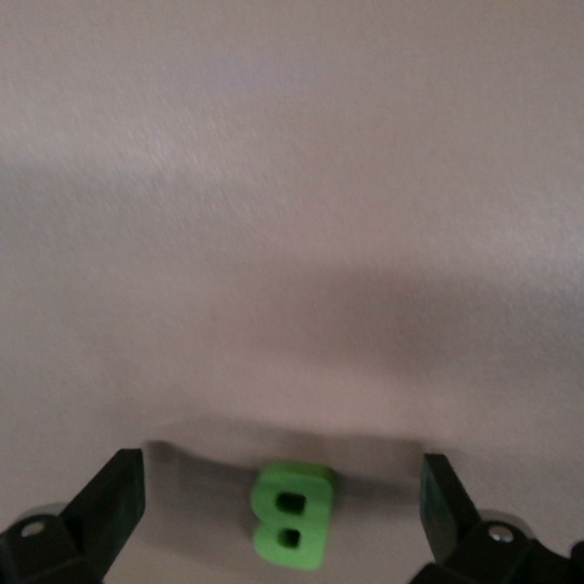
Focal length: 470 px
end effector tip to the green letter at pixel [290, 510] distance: 17 mm
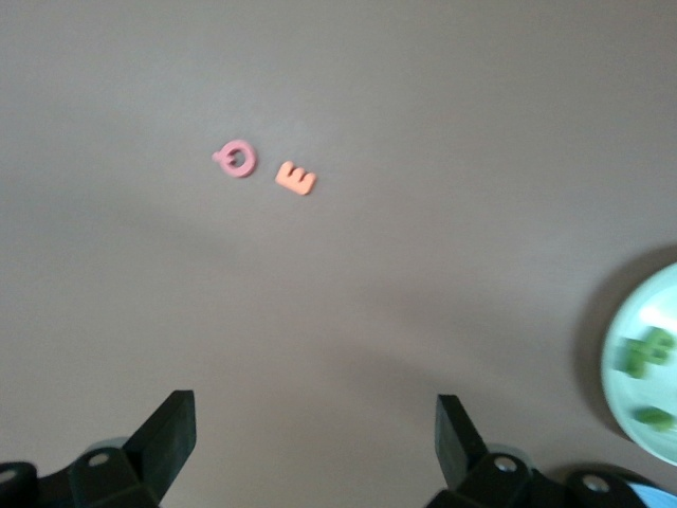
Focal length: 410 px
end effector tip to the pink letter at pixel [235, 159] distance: 286 mm
